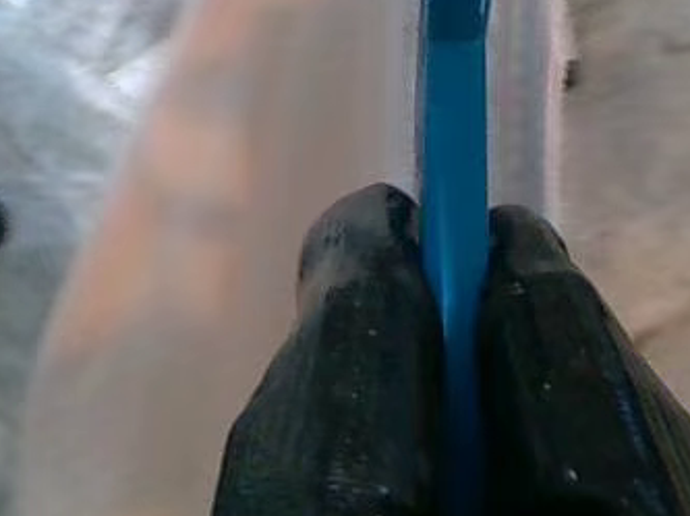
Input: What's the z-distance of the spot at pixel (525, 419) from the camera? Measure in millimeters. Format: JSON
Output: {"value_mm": 63}
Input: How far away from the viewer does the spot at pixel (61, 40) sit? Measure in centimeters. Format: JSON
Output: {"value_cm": 91.1}
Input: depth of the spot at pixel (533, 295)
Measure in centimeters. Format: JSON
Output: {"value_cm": 7.2}
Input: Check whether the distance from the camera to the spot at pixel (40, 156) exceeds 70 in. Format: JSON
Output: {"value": false}
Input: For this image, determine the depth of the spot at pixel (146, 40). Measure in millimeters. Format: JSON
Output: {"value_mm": 930}
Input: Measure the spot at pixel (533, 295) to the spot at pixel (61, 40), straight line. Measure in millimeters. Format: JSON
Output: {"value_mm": 932}
